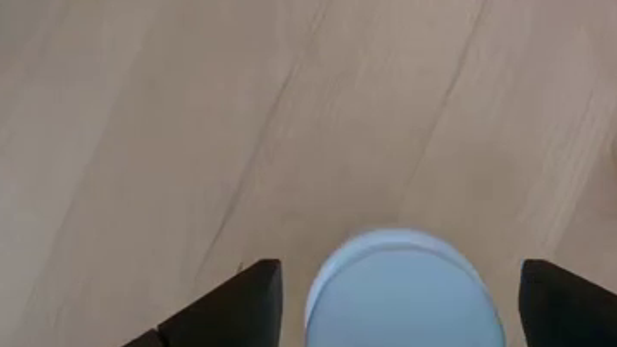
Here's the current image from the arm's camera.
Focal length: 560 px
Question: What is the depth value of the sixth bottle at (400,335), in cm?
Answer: 9.8 centimetres

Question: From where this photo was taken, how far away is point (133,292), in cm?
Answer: 17.8 centimetres

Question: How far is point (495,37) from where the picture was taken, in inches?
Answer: 6.7 inches

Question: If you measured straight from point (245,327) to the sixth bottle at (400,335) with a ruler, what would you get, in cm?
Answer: 3.1 centimetres

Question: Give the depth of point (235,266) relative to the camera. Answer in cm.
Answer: 17.5 centimetres

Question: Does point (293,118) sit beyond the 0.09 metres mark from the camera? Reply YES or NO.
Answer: YES

